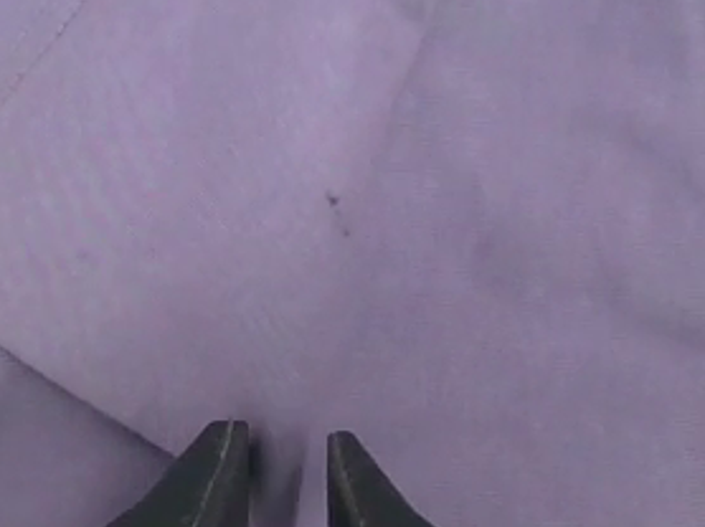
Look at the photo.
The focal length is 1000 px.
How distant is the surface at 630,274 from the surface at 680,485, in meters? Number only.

0.036

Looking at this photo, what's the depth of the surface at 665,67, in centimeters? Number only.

17.3

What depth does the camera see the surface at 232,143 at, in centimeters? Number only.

15.7

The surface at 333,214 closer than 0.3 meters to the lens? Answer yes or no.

Yes.

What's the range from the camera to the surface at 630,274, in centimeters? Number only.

17.0

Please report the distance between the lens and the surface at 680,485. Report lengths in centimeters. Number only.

16.5

